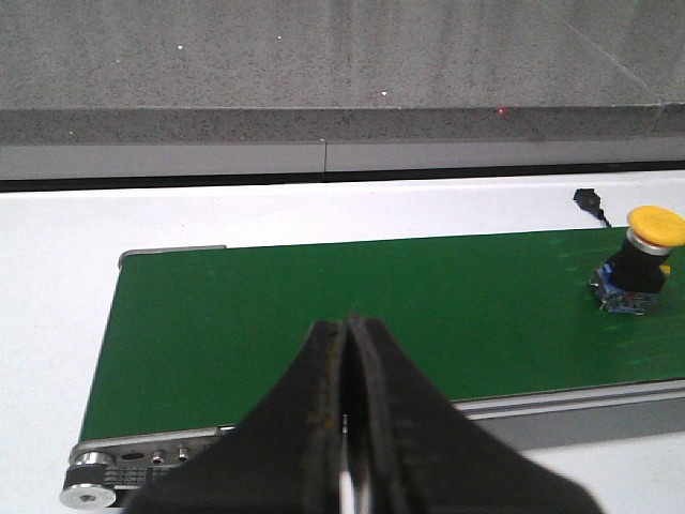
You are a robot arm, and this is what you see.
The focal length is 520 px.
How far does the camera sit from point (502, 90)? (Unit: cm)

58.8 centimetres

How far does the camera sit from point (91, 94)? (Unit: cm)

52.9 centimetres

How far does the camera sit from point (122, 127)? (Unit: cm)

52.6 centimetres

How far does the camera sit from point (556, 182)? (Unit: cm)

62.7 centimetres

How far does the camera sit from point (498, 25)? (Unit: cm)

75.7 centimetres

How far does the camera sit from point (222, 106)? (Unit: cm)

52.7 centimetres

